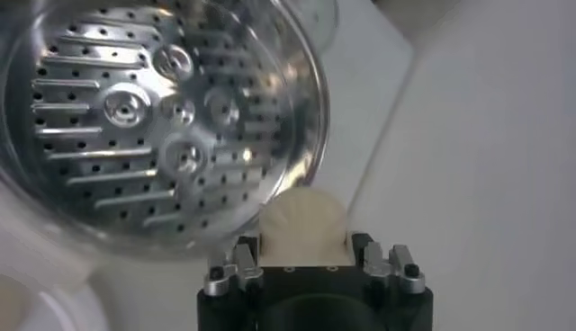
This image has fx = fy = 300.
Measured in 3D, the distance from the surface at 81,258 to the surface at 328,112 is 0.259 m.
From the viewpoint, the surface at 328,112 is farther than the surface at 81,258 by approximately 0.104 m.
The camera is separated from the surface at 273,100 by 0.365 m.
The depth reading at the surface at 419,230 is 0.453 m.
